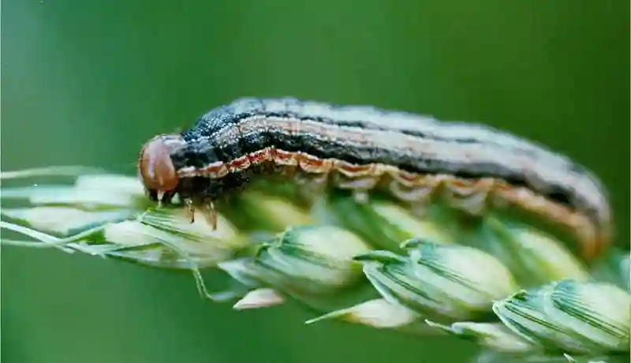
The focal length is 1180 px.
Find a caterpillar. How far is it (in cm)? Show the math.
Pixel: (371, 160)
Opposite edges: (150, 140), (603, 188)
Span in the image = √((603 − 150)² + (188 − 140)²) = 456 px
Real span ≈ 2.7 cm
Depth = focal length × real span / span in the image = 1180 × 2.7 / 456 = 7.0 cm
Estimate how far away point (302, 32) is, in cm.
7.7
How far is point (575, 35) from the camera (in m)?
0.08
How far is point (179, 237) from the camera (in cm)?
5.7
